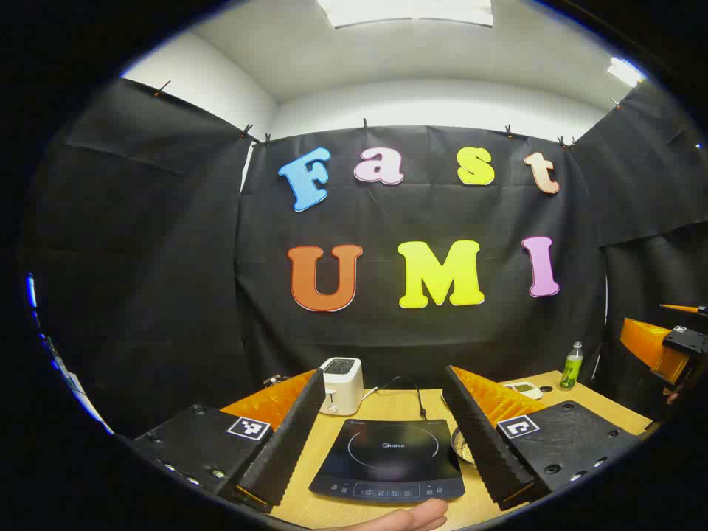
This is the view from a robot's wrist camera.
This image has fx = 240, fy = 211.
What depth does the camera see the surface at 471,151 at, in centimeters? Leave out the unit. 95.2
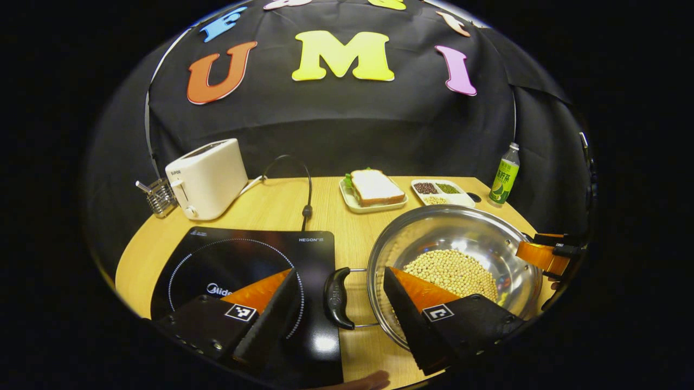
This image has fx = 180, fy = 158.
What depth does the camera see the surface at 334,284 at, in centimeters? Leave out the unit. 14.5
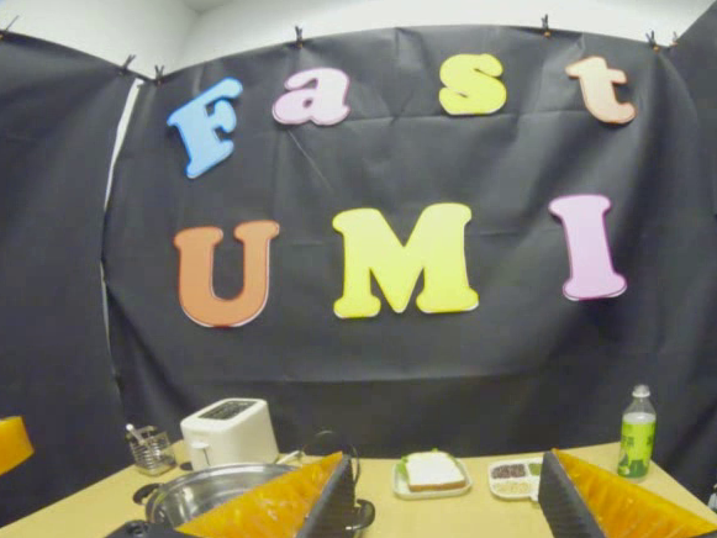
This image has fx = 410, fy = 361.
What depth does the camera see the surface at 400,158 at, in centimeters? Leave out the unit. 107.6
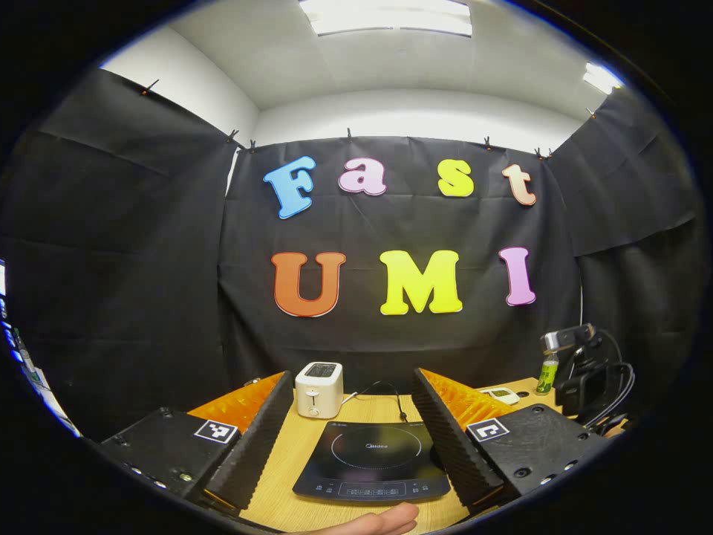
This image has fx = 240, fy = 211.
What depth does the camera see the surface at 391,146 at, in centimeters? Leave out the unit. 110.2
